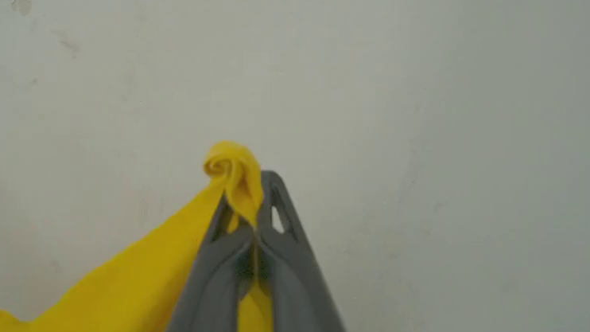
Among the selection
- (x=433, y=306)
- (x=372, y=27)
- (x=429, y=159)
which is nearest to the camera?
(x=372, y=27)

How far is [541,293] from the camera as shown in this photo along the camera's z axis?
36.3 cm

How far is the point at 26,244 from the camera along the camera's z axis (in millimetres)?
349

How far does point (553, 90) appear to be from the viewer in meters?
0.299

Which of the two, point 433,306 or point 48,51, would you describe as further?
point 433,306

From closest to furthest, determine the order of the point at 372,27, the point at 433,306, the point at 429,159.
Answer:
the point at 372,27, the point at 429,159, the point at 433,306

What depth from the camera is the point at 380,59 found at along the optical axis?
11.45 inches

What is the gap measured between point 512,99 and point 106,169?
0.326 meters

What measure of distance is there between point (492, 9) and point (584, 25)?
67 mm

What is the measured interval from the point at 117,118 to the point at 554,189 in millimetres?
353

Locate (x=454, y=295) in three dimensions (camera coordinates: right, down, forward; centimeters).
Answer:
(13.7, 11.2, 36.4)

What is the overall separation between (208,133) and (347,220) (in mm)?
136

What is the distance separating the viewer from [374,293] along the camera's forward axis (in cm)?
36.3

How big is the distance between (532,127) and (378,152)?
115mm

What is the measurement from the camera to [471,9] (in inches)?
10.96

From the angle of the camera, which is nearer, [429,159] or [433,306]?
[429,159]

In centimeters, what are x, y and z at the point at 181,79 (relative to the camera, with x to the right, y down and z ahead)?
(-8.8, -6.7, 29.5)

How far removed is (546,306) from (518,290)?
3.3 centimetres

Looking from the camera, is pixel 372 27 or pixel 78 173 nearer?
pixel 372 27

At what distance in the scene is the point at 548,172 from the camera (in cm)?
32.3

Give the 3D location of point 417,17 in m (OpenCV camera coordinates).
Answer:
(0.088, -0.106, 0.282)

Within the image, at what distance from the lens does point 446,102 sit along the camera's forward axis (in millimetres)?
303

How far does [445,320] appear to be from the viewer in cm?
37.4
